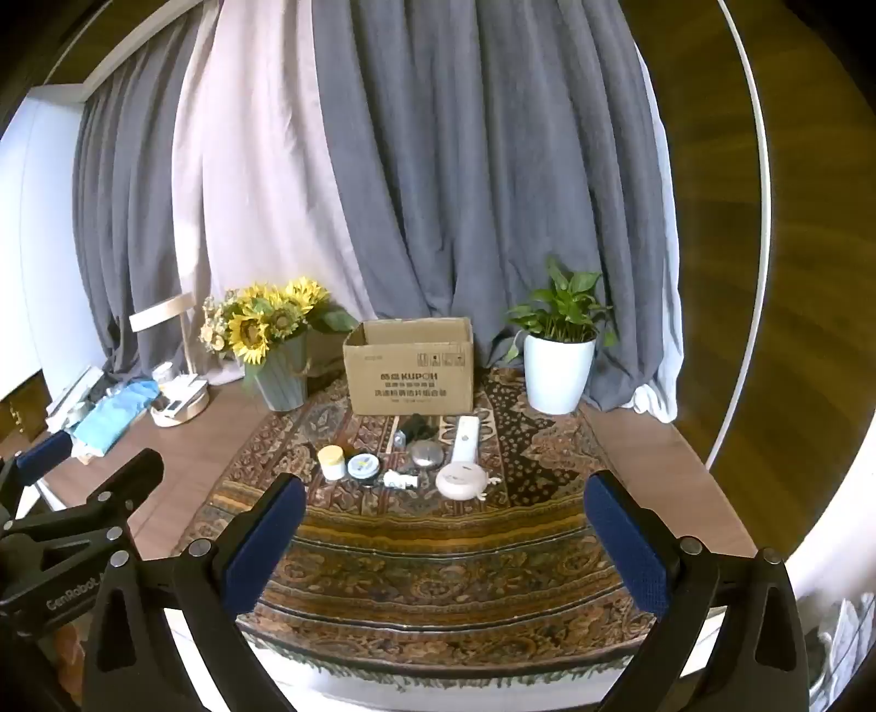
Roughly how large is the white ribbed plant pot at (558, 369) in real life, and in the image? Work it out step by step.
True size ≈ 11.9 cm
Opposite edges: (524, 373), (587, 379)
Size in the image = √((587 - 524)² + (379 - 373)²) = 63 px
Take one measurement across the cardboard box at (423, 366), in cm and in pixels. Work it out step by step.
True size ≈ 22.8 cm
Opposite edges: (345, 368), (473, 365)
Size in the image = √((473 - 345)² + (368 - 365)²) = 128 px
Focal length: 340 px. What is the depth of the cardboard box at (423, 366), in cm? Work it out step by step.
Depth = focal length · true size / size in the image = 340 · 22.8 / 128 = 60.6 cm
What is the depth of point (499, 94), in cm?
50.8
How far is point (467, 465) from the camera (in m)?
0.462
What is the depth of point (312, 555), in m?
0.349
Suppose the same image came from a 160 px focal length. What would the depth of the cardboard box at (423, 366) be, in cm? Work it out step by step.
Depth = focal length · true size / size in the image = 160 · 22.8 / 128 = 28.5 cm
